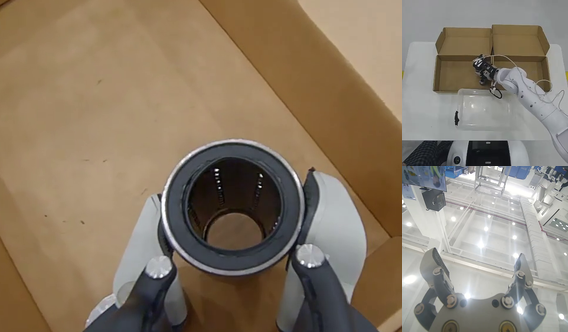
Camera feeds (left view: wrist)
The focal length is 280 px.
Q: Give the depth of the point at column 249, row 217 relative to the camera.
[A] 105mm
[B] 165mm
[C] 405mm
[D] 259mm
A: B
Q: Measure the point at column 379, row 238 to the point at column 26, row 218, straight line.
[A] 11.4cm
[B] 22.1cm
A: B
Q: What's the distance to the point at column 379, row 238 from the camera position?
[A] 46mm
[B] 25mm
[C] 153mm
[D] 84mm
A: C
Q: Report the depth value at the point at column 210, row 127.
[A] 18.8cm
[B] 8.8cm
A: A
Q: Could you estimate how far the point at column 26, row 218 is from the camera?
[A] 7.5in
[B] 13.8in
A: A
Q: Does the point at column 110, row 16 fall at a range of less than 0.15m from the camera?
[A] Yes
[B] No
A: B
